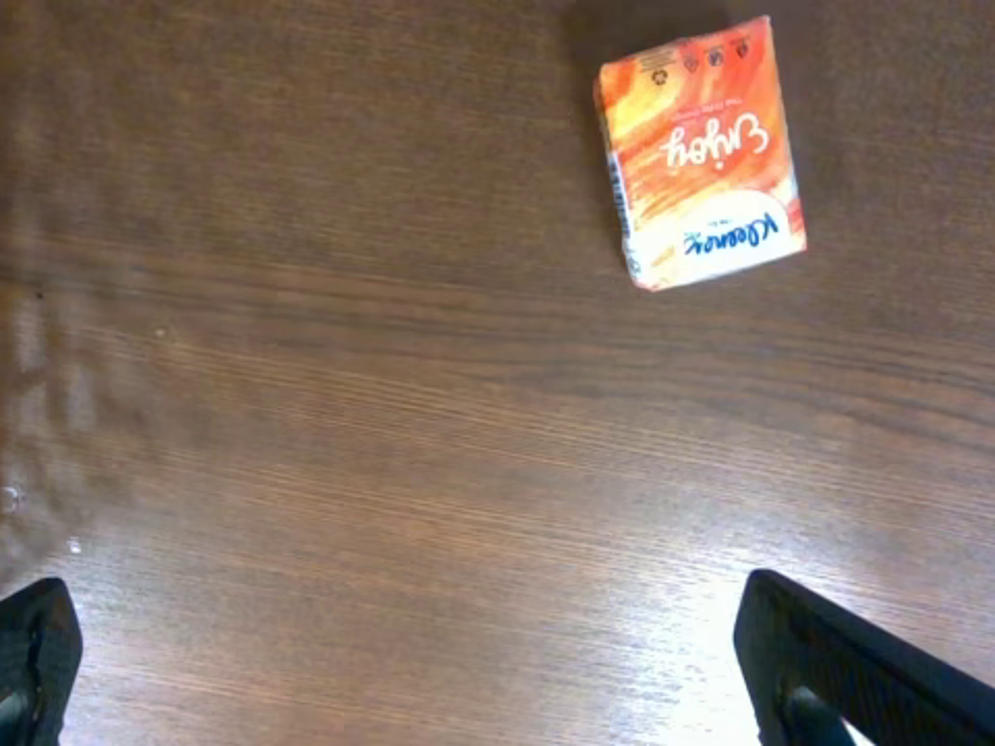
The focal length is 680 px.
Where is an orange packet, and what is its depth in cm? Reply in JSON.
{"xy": [689, 100], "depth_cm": 21.1}
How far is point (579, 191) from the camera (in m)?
0.247
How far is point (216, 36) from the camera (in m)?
0.243
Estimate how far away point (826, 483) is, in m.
0.267
